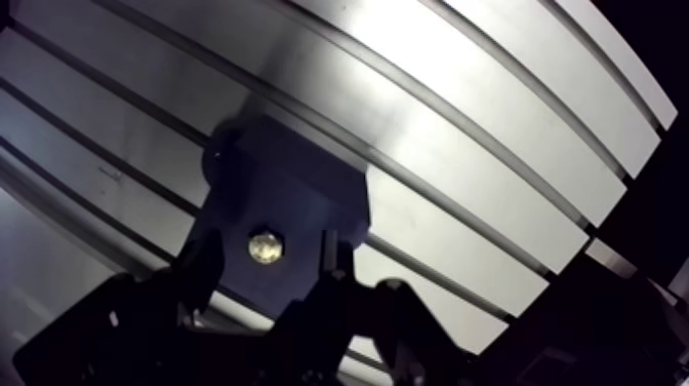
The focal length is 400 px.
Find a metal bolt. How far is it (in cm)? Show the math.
Location: (264, 242)
Edge pixels: (254, 236), (276, 259)
Size in the image = sqrt((276 - 254)**2 + (259 - 236)**2) = 32 px
Real size ~ 1.5 cm
Distance from the camera = focal length * real size / size in the image = 400 * 1.5 / 32 = 18.8 cm
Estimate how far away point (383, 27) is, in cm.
21.2
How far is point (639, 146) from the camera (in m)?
0.232
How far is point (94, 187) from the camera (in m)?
0.258
